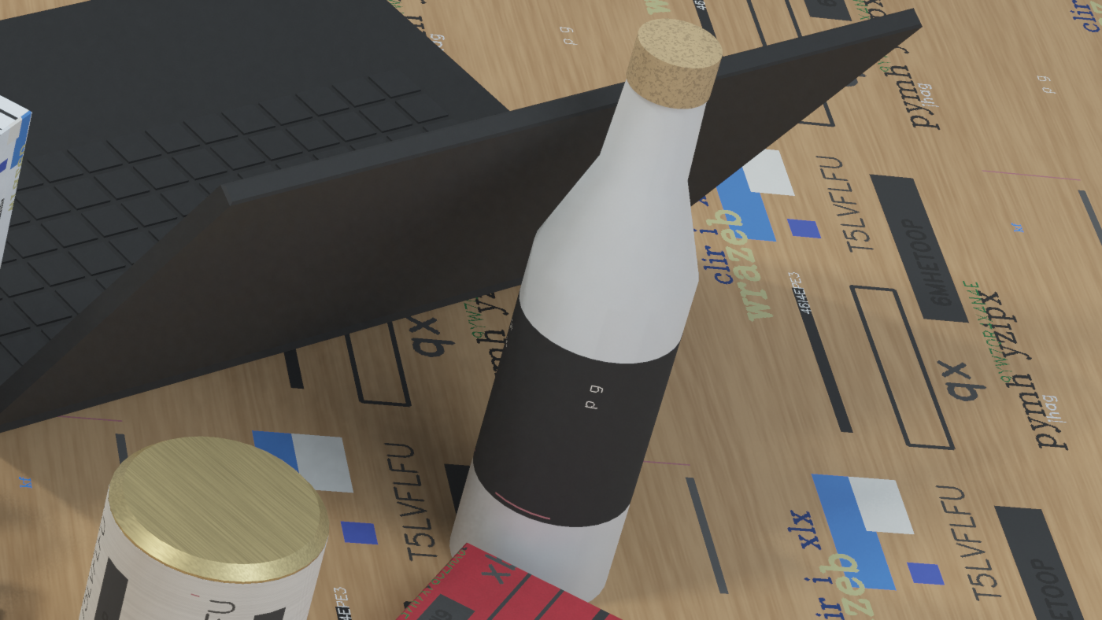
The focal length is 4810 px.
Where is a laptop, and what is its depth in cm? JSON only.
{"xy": [309, 228], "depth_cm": 167.9}
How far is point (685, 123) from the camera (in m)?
1.65
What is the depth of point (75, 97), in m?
1.93
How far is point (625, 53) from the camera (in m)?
2.08
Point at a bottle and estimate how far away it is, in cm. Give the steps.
Position in the image: (595, 332)
Opposite edges: (524, 277), (684, 326)
Size in pixels = √((684 - 524)² + (326 - 277)²) = 167 px
True size ≈ 5.9 cm
Distance = focal length · true size / size in pixels = 4810 · 5.9 / 167 = 169.9 cm
